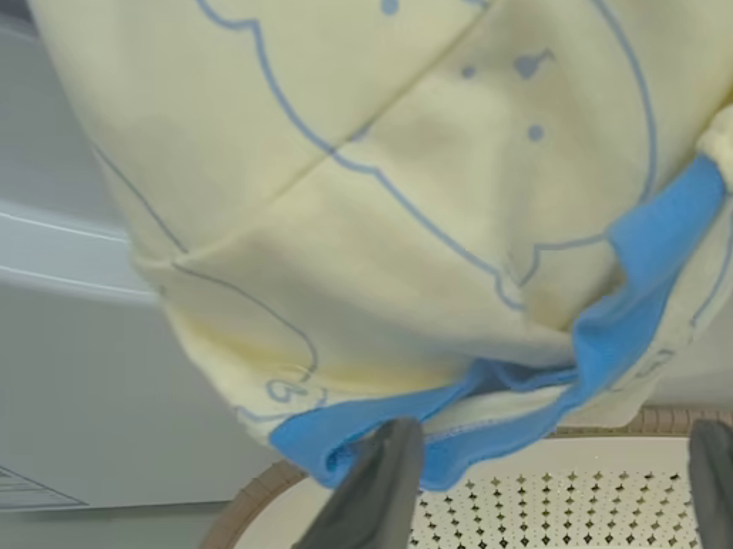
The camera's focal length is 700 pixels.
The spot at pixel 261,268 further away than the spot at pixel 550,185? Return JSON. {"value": true}
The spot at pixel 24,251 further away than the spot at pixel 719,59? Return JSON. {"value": true}
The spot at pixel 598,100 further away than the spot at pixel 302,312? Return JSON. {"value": false}
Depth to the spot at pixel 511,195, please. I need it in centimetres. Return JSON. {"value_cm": 13.3}
